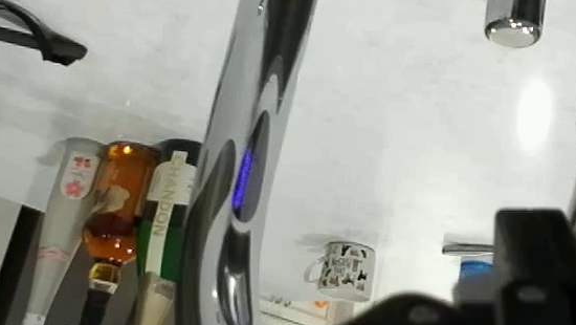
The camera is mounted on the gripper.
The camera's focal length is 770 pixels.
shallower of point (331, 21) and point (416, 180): point (331, 21)
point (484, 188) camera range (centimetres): 97.8
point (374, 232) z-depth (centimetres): 126.2
